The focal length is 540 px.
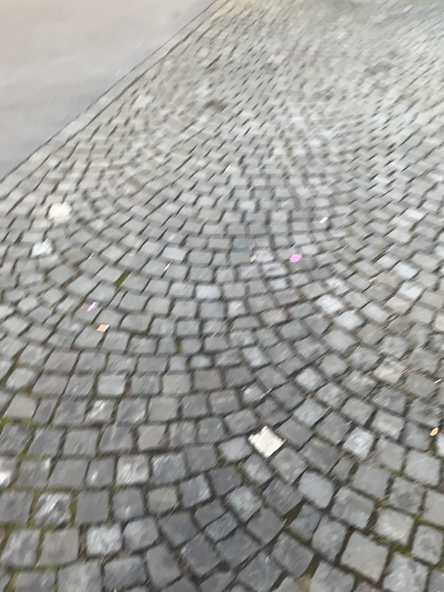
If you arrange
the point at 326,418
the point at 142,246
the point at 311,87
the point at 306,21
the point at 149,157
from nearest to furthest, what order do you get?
the point at 326,418, the point at 142,246, the point at 149,157, the point at 311,87, the point at 306,21

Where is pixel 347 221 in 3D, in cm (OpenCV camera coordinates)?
(54, -32, 230)

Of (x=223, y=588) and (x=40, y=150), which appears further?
(x=40, y=150)

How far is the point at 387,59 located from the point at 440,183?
4.90 feet

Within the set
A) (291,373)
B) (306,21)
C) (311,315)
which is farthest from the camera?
(306,21)

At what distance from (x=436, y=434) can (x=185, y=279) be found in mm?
1030

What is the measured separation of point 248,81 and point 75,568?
111 inches

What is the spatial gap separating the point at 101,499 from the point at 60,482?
0.13 metres

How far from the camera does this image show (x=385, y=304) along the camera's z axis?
1944 mm

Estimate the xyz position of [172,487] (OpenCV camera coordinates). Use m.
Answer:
(-0.13, 0.52, 1.46)

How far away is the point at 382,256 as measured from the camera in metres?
2.13

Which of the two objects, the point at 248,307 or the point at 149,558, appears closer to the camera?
the point at 149,558

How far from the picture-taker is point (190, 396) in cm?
168

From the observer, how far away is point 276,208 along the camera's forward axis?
238 cm

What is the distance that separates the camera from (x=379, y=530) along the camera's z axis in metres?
1.36

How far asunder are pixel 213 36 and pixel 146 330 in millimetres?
2720

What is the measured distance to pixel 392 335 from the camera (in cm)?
184

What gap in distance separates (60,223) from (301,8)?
3.01m

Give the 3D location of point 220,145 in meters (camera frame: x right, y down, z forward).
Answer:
(-0.01, -0.77, 2.75)

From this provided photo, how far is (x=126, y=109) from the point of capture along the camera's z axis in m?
3.04

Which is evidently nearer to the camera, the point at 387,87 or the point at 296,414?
the point at 296,414

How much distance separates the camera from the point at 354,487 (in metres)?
1.45

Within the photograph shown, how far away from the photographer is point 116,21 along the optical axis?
3.98 metres
